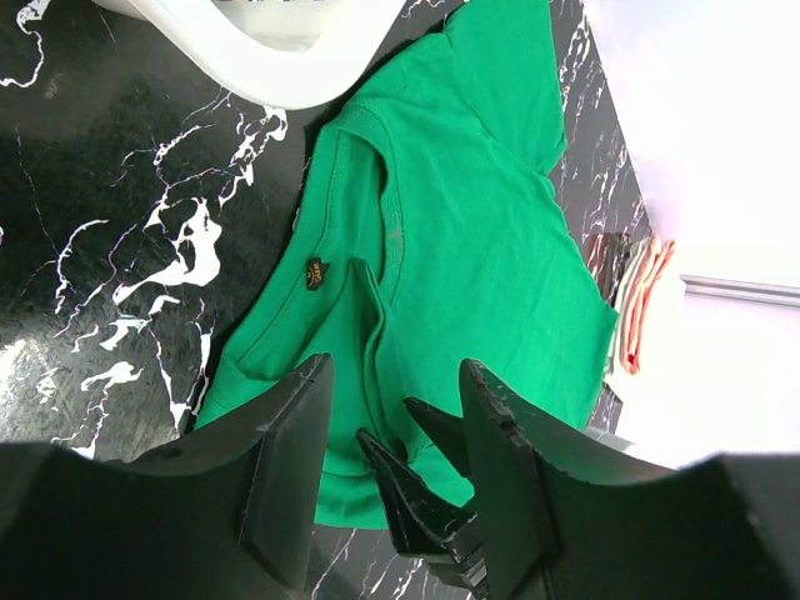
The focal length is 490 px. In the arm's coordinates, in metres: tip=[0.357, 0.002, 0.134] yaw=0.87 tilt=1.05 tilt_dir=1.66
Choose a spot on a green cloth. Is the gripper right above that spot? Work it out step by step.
Green cloth: pixel (431, 215)
Where the gripper would land: (191, 309)
Error right in the picture ~ 0.178 m
Error up in the picture ~ 0.042 m
Picture right, in the arm's axes = (cos(yaw), sin(yaw)) = (cos(0.87), sin(0.87)) = (0.645, 0.764)
Picture up, in the arm's axes = (-sin(yaw), cos(yaw)) = (-0.764, 0.645)
Move = error right * picture right + error up * picture up = 0.178 * (0.645, 0.764) + 0.042 * (-0.764, 0.645) = (0.083, 0.163) m
Goal = tip + move = (0.357, 0.002) + (0.083, 0.163) = (0.440, 0.165) m
Distance to move = sqrt(0.083**2 + 0.163**2) = 0.183 m
Lined up (within 0.02 m)? 0.183 >= 0.02, so no
